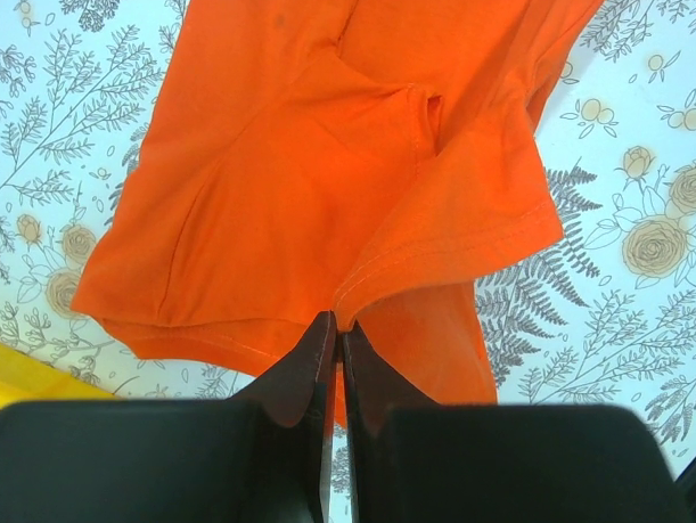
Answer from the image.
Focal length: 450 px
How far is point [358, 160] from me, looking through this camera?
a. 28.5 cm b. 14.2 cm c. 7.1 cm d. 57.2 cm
a.
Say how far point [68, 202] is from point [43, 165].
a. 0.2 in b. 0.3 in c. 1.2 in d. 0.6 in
c.
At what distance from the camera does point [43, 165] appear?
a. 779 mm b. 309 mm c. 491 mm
b.
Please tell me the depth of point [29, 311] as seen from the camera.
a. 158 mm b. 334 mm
b.
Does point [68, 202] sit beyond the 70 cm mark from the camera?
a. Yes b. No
b.
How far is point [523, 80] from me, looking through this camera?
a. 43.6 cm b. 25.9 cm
b.
